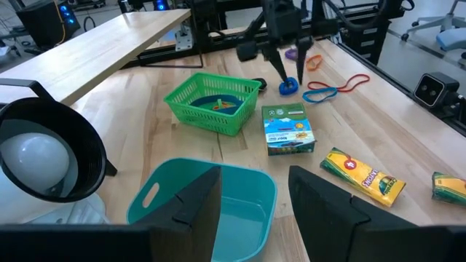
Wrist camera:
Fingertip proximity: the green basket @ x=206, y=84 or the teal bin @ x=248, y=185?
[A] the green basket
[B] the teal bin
B
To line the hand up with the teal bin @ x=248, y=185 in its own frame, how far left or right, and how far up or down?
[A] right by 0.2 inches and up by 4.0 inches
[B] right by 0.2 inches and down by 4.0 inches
B
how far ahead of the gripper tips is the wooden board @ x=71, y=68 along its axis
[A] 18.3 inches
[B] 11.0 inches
B
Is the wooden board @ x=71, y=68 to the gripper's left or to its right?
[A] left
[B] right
A
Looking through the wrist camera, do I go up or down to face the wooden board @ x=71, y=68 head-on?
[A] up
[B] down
A
